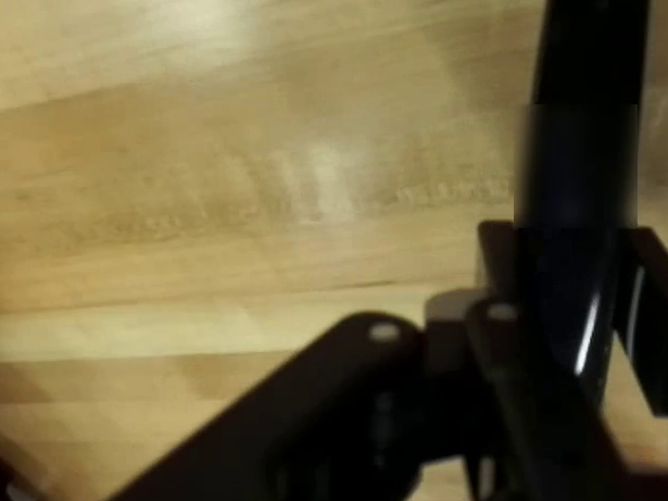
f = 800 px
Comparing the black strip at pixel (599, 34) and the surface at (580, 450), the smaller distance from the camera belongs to the surface at (580, 450).
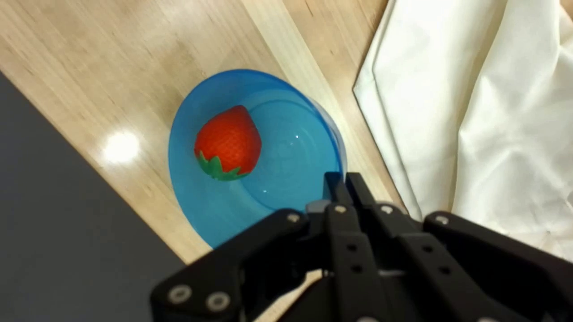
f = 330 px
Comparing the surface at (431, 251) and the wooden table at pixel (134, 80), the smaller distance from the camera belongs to the surface at (431, 251).
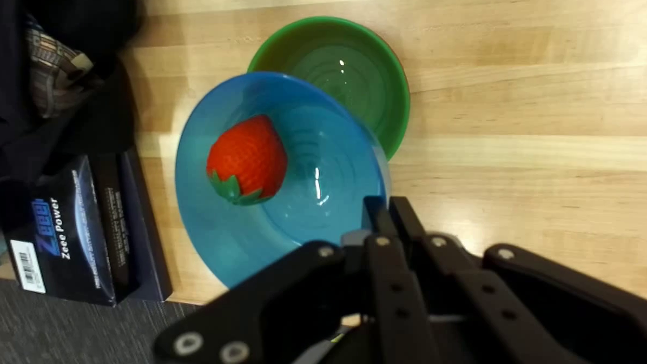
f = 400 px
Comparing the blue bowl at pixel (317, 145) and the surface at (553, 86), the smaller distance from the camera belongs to the blue bowl at pixel (317, 145).
